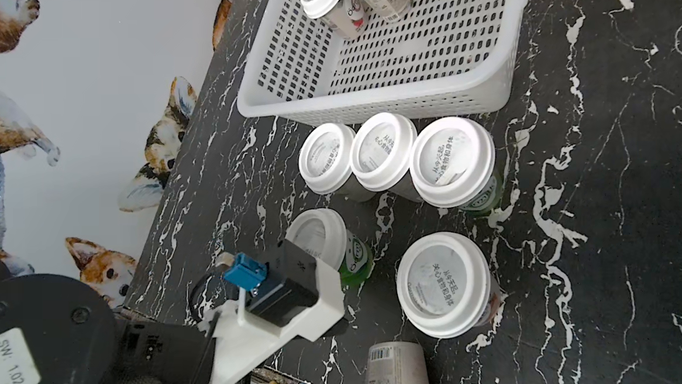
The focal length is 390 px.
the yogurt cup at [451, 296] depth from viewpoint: 0.28 meters
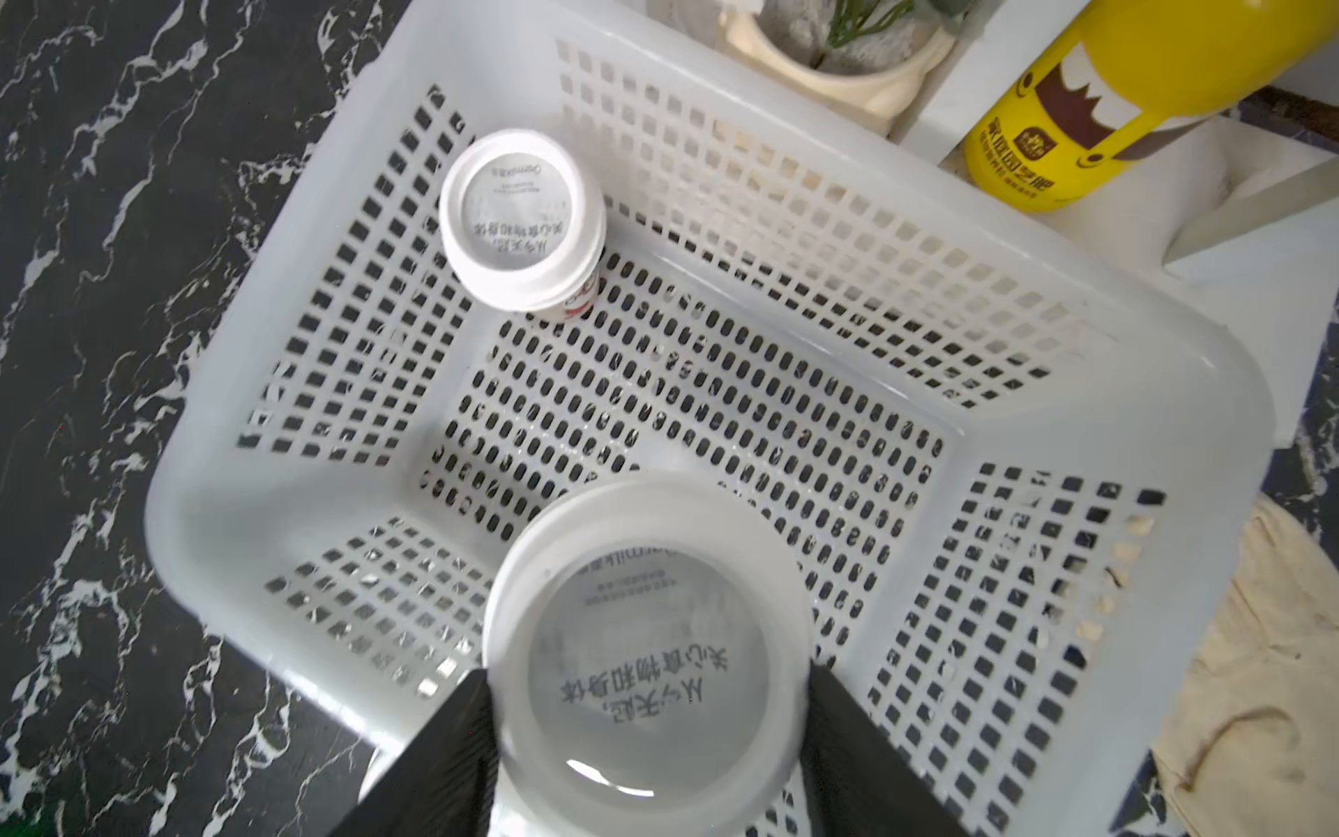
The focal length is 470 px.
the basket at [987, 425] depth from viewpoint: 0.24 meters
